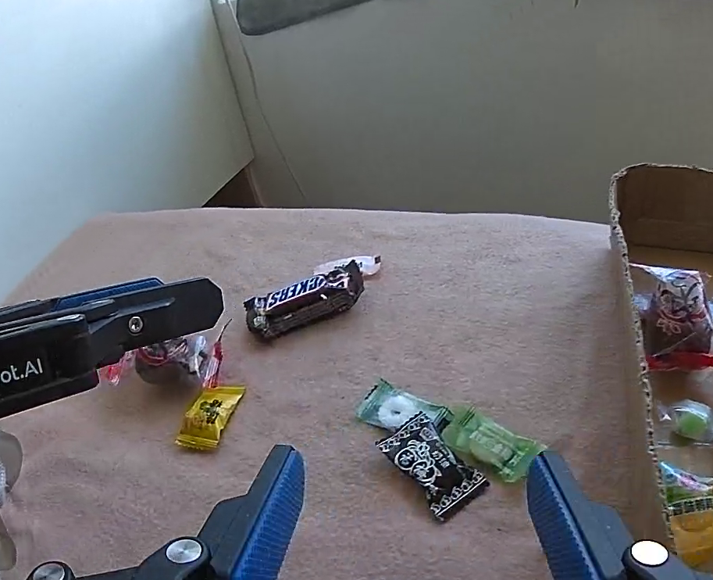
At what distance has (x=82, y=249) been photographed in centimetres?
48.7

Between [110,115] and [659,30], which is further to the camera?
[110,115]

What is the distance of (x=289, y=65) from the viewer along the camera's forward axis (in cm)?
74.2

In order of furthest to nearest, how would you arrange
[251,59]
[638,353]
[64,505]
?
[251,59] > [64,505] > [638,353]

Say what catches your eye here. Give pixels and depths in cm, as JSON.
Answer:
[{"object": "open cardboard box", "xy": [706, 209], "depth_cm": 25.7}, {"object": "black candy", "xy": [431, 463], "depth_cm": 20.1}, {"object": "red packet", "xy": [173, 357], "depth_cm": 27.2}]

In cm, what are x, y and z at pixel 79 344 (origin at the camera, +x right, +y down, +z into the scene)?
(-7.0, 1.2, 10.6)

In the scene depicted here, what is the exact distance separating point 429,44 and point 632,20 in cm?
29.5

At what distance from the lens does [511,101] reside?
0.649 metres

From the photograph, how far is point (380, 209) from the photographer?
2.810 ft

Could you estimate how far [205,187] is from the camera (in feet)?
2.632

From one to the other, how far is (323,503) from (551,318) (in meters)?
0.163

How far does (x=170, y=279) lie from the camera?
38.6cm

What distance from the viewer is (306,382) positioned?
0.269 metres

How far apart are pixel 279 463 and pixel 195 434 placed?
16.6 cm

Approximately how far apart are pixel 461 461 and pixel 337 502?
0.061m

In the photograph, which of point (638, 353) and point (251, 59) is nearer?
point (638, 353)

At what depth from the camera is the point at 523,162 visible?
27.69 inches

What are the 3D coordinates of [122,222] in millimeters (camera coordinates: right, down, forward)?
(-270, -82, 508)
